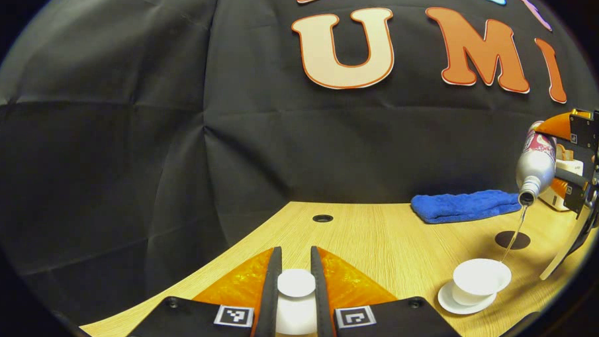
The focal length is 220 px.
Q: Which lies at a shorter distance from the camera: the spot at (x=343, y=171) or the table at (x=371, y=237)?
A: Should be the table at (x=371, y=237).
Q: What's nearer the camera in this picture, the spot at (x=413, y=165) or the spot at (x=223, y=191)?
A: The spot at (x=413, y=165) is nearer.
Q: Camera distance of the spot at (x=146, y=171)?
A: The depth is 0.436 m.
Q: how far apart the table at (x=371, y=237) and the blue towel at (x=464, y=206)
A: 0.298 m
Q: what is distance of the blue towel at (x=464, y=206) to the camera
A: Depth: 0.447 m.
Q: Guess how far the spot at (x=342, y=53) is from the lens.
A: 0.544 m, roughly.
